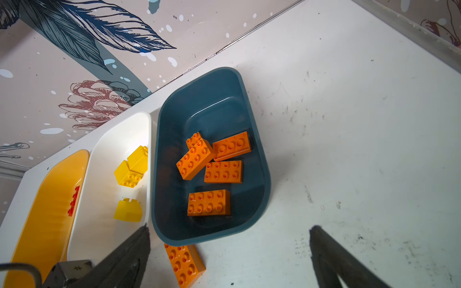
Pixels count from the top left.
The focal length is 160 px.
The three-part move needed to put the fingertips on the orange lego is 6 centimetres to the left, 14 centimetres down and 6 centimetres forward.
